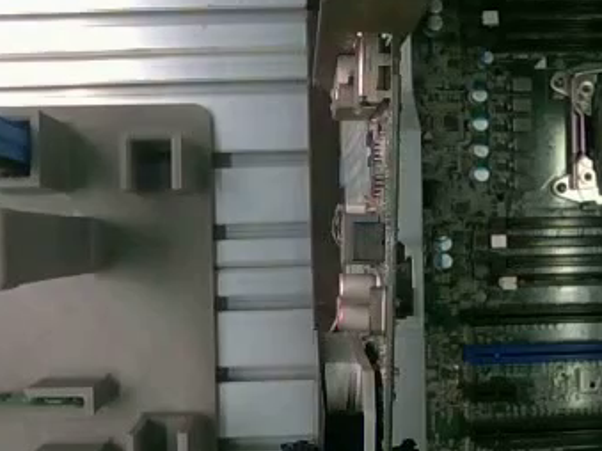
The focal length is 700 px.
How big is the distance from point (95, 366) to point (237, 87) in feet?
0.565

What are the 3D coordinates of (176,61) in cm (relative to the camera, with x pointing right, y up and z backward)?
(-6.8, 9.0, -39.2)

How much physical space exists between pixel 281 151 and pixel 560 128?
0.494 ft

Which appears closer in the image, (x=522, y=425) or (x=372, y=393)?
(x=372, y=393)

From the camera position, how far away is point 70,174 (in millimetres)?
385

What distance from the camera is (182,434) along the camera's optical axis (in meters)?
0.346

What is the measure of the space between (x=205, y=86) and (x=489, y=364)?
0.711ft

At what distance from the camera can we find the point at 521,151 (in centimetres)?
36.8

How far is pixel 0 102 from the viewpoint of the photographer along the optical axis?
393mm

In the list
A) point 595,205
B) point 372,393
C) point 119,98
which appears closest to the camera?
point 372,393

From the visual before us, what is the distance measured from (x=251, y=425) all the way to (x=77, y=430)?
0.311 feet

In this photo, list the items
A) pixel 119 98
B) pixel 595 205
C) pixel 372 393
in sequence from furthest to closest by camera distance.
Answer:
pixel 119 98 > pixel 595 205 > pixel 372 393

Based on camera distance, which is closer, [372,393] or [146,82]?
[372,393]

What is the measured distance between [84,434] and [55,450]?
1.7 centimetres

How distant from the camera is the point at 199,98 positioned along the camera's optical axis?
0.391 metres

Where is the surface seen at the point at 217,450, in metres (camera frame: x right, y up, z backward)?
(-0.046, -0.125, -0.386)

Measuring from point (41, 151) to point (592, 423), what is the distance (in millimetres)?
319

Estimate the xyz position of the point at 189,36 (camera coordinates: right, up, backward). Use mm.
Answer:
(-62, 104, -392)

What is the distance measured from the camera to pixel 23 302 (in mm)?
384

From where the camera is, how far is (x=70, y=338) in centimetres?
38.4

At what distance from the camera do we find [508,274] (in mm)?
357

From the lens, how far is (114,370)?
38.4cm
